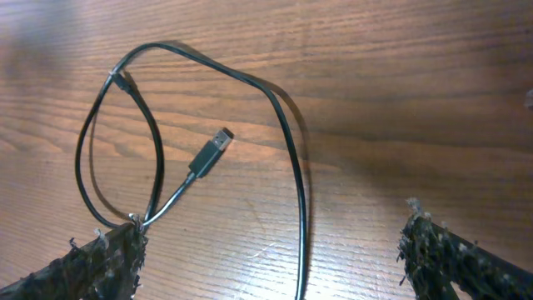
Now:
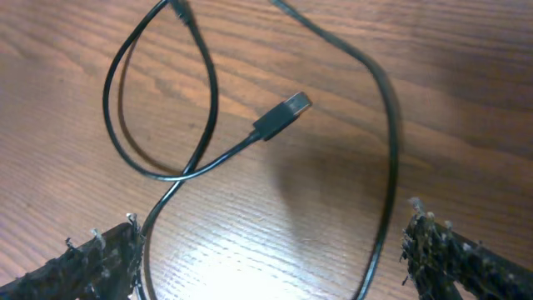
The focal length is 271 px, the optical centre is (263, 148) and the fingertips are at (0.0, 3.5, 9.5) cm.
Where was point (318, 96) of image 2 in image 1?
[238, 128]
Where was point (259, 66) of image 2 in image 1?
[189, 113]
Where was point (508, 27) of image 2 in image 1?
[377, 29]
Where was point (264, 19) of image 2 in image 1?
[187, 72]
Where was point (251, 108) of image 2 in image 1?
[189, 152]
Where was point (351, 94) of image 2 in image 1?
[263, 120]
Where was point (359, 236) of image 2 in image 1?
[289, 245]
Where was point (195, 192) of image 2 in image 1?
[157, 234]
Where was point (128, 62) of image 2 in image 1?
[93, 135]
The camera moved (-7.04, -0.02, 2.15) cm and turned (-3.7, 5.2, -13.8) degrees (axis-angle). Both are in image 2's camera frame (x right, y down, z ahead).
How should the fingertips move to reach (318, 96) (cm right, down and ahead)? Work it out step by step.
Match in image 1: (238, 128)
Lens distortion: small
Corrected for the turn = (238, 128) rotated by (3.7, -5.2, 13.8) degrees = (221, 102)
Shift in x = 221 - 318 = -97 px
Pixels from centre = 221 - 263 = -42 px
Depth = (focal length * move right - pixels from centre * move ahead) / shift = (271 * (-7.04) - (-42) * 2.15) / (-97) = (-1907.84 - (-90.3)) / (-97) = -1817.54 / (-97) = 18.7 cm
Right of the camera = (x - centre x) * depth / focal length = (318 - 263) * 18.7 / 271 = 3.8 cm
Down from the camera = (y - centre y) * depth / focal length = (96 - 148) * 18.7 / 271 = -3.6 cm
Offset = (right, down, depth) - fingertips = (3.8, -3.6, 18.7) - (0.0, 3.5, 9.5) = (3.8, -7.1, 9.2) cm
Is that point where the fingertips would close? no
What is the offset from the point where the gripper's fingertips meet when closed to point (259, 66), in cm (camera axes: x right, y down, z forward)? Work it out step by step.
Match in image 1: (189, 113)
Lens distortion: small
Corrected for the turn = (189, 113) rotated by (3.7, -5.2, 13.8) degrees = (174, 73)
Shift in x = 174 - 259 = -85 px
Pixels from centre = 174 - 263 = -89 px
Depth = (focal length * move right - pixels from centre * move ahead) / shift = (271 * (-7.04) - (-89) * 2.15) / (-85) = (-1907.84 - (-191.35)) / (-85) = -1716.49 / (-85) = 20.2 cm
Right of the camera = (x - centre x) * depth / focal length = (259 - 263) * 20.2 / 271 = -0.3 cm
Down from the camera = (y - centre y) * depth / focal length = (66 - 148) * 20.2 / 271 = -6.1 cm
Offset = (right, down, depth) - fingertips = (-0.3, -6.1, 20.2) - (0.0, 3.5, 9.5) = (-0.3, -9.6, 10.7) cm
Is that point where the fingertips would close? no
